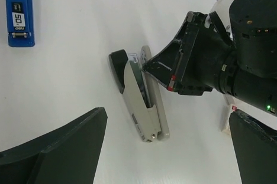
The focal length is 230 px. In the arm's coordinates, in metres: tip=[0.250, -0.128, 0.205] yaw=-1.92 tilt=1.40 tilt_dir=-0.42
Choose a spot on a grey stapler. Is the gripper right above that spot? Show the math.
Grey stapler: at (140, 99)
Spot straight below the gripper: (110, 165)
Gap right in the picture ≈ 0.028 m
Gap up in the picture ≈ 0.091 m
Picture right, in the arm's axes = (cos(yaw), sin(yaw)) = (cos(-1.92), sin(-1.92)) = (-0.342, -0.940)
Picture up, in the arm's axes = (-sin(yaw), cos(yaw)) = (0.940, -0.342)
Move = gap right × picture right + gap up × picture up = 0.028 × (-0.342, -0.940) + 0.091 × (0.940, -0.342) = (0.076, -0.057) m
Goal = tip + move = (0.250, -0.128) + (0.076, -0.057) = (0.326, -0.185) m
Length of the move = √(0.076² + (-0.057)²) = 0.095 m
Lined up (within 0.02 m)? 0.095 ≥ 0.02, so no
